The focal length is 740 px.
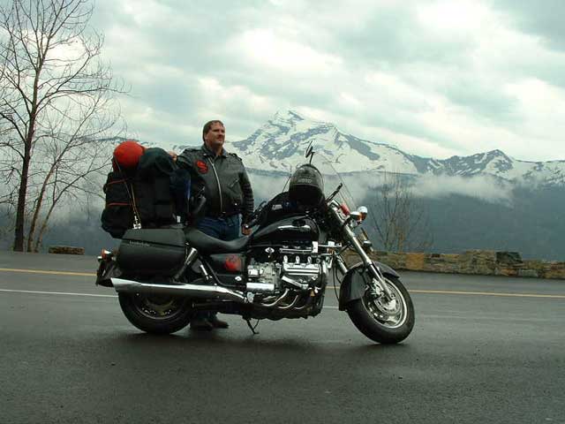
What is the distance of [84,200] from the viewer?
26266 millimetres

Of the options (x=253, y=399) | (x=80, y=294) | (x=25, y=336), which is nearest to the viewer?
(x=253, y=399)

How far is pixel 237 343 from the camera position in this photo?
6.24 meters

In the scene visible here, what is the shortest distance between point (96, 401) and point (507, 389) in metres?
2.62

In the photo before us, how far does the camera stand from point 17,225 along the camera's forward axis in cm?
2402

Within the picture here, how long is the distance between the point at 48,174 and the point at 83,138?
1.71 metres

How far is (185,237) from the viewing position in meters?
6.42

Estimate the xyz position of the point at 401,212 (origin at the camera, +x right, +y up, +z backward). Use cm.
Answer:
(946, -4, -5934)

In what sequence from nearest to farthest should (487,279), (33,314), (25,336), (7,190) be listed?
(25,336)
(33,314)
(487,279)
(7,190)

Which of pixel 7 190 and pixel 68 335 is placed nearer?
pixel 68 335

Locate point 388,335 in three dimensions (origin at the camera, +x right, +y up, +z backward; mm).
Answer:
(914, -1058, -6398)

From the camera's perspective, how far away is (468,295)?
12484mm

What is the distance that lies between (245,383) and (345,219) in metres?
2.11

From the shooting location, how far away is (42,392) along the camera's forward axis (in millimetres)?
4305

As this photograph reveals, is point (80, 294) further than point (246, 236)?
Yes

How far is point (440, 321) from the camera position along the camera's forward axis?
8492mm

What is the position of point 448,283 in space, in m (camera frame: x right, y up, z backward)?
(3.36, -1.44, -15.10)

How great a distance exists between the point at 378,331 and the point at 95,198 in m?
21.1

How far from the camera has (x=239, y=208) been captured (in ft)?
23.9

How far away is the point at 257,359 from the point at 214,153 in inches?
95.2

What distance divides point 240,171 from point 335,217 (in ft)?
4.49

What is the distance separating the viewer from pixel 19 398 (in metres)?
4.14

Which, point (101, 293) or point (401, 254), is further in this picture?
point (401, 254)
